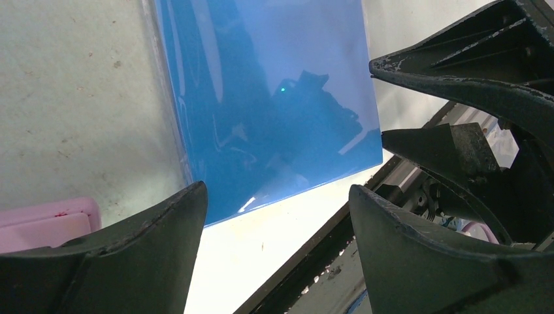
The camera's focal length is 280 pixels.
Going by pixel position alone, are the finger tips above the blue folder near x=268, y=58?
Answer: no
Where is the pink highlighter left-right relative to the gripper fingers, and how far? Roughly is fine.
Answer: left: 10 cm
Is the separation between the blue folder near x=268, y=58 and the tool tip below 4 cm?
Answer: no
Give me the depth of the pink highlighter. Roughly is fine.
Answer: about 11 cm
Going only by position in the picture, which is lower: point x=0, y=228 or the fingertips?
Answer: point x=0, y=228
